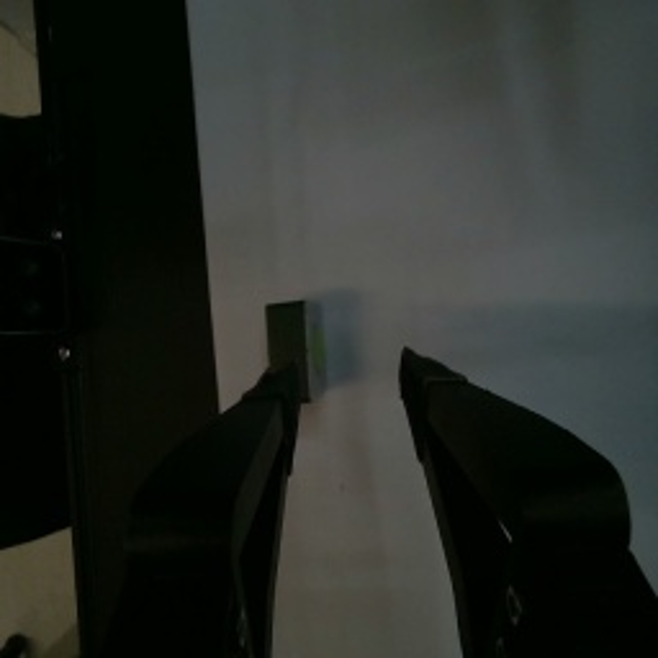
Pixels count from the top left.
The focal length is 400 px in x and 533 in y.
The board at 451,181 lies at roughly 209 mm from the camera.
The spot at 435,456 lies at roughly 119 mm from the camera.
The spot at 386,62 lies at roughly 216 mm from the camera.
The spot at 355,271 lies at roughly 219 mm from the camera.
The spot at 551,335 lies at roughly 200 mm from the camera.
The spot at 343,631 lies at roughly 220 mm from the camera.
